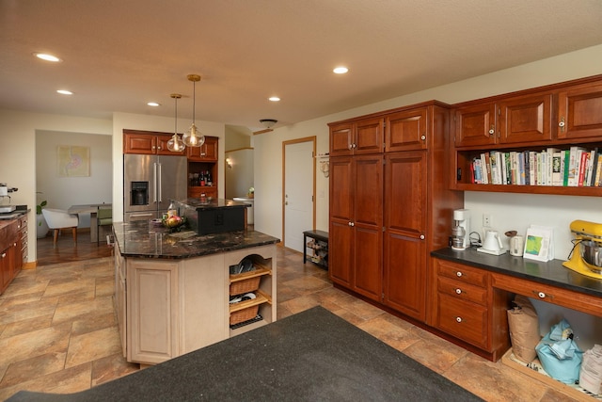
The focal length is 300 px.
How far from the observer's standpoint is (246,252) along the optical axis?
2521mm

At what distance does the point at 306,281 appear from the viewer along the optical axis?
4.19 m

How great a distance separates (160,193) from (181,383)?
461cm

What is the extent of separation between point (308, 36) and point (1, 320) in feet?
13.0

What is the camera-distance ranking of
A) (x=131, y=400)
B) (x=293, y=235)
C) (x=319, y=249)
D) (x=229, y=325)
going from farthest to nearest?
(x=293, y=235) > (x=319, y=249) > (x=229, y=325) > (x=131, y=400)

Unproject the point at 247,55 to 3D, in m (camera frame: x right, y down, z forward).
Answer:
(-0.44, -1.22, 2.50)

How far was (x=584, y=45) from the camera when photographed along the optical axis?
2287mm

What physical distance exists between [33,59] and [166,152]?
7.96ft

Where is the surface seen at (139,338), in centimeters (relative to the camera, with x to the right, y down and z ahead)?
(-120, 103, 223)

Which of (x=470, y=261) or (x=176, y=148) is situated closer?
(x=470, y=261)

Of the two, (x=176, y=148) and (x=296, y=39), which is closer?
(x=296, y=39)

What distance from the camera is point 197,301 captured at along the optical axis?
2.30 meters

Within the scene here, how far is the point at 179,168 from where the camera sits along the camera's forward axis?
5082mm

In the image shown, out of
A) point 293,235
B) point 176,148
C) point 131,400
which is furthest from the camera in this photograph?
point 293,235

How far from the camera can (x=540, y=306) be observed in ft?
8.44

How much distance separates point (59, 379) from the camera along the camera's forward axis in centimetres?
218

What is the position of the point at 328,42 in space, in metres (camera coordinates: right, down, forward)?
(0.21, -1.20, 2.27)

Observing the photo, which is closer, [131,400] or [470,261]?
[131,400]

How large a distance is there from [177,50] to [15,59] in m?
1.52

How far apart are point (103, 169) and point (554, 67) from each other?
884 cm

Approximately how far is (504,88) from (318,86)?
1.80 meters

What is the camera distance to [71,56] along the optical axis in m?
2.54

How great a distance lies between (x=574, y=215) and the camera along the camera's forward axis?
2.39 m
